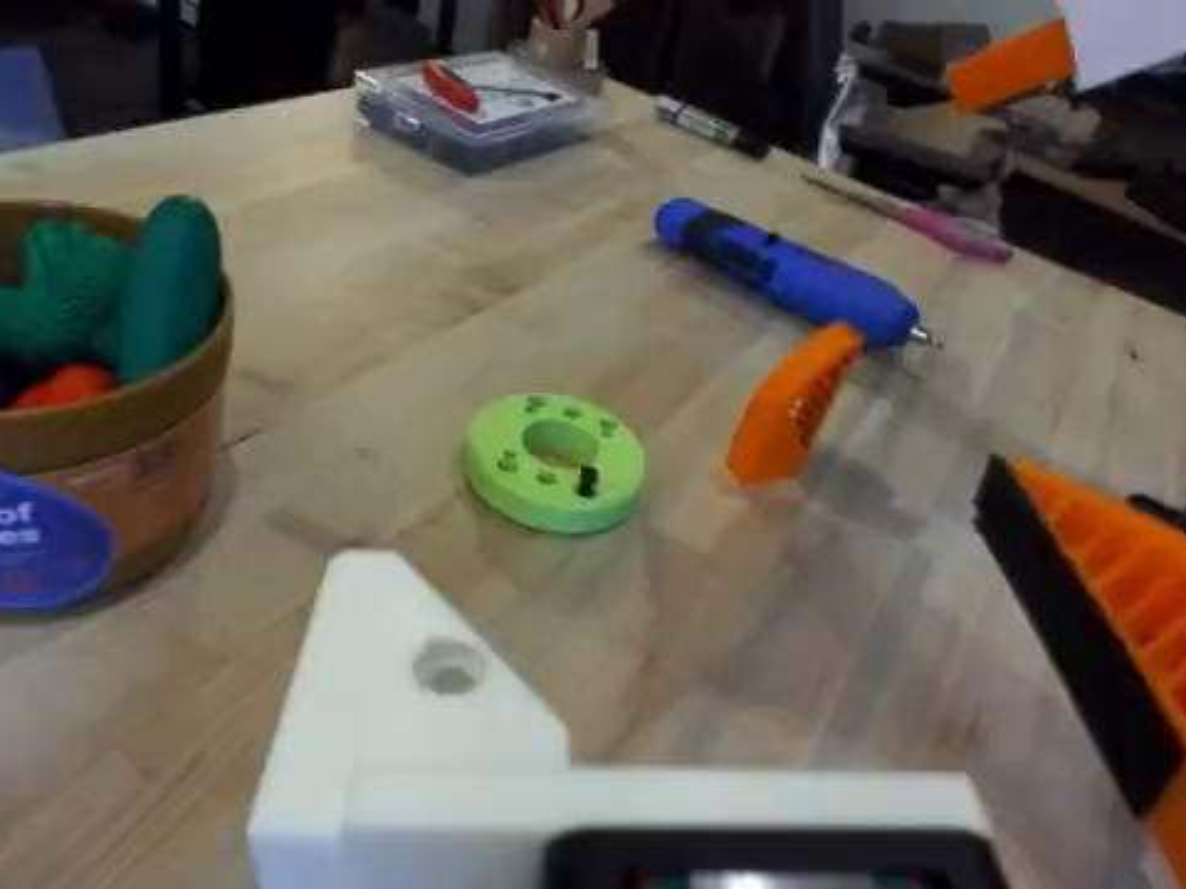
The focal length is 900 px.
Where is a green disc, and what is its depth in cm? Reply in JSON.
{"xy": [557, 460], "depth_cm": 45.5}
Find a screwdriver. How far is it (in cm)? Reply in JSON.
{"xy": [979, 245], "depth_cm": 83.4}
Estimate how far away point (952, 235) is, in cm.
84.1
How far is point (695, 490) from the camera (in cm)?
46.7
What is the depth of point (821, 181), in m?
0.901
